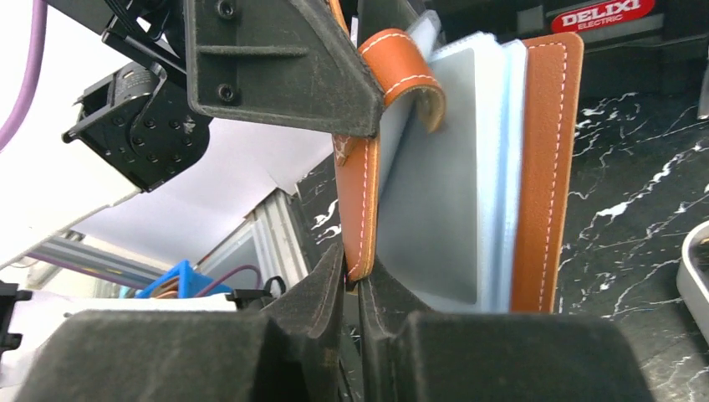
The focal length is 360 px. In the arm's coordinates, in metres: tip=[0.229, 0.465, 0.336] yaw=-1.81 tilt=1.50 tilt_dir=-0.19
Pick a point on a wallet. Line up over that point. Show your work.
Wallet: pixel (392, 54)
Where the gripper would land: (520, 370)
Offset right in the picture ≈ 0.050 m (measured parallel to the ground, though from here the point appears left of the landing spot)
Offset up in the picture ≈ 0.029 m
Picture right, in the arm's axes = (cos(yaw), sin(yaw)) = (cos(-1.81), sin(-1.81)) = (-0.237, -0.972)
Picture up, in the arm's axes = (-sin(yaw), cos(yaw)) = (0.972, -0.237)
Move = offset right * picture right + offset up * picture up = 0.050 * (-0.237, -0.972) + 0.029 * (0.972, -0.237) = (0.016, -0.055) m
Goal = tip + move = (0.229, 0.465) + (0.016, -0.055) = (0.245, 0.410) m
Length of the move = sqrt(0.016^2 + (-0.055)^2) = 0.057 m
Already lined up (within 0.02 m)? 0.057 >= 0.02, so no
